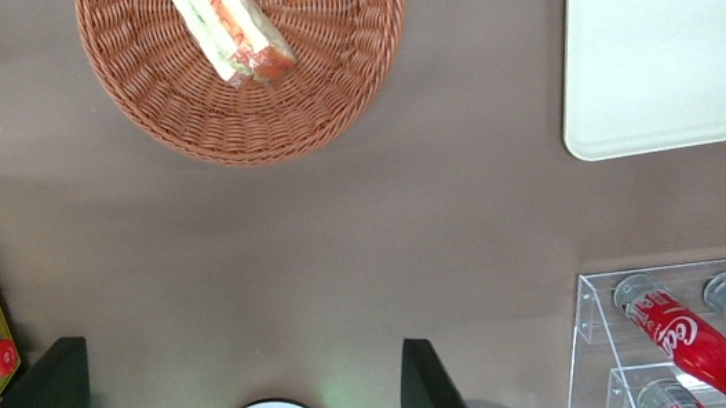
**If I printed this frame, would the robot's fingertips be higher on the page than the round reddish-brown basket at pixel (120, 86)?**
no

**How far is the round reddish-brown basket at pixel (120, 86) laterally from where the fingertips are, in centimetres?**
14.6 left

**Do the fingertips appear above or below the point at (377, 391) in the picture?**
above

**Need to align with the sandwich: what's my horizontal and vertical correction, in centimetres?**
3.9 left; 13.9 up

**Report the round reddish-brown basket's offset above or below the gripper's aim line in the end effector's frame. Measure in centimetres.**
7.8 up

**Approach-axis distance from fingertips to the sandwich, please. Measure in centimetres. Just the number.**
29.9

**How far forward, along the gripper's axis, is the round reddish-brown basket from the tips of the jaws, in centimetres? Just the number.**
36.3

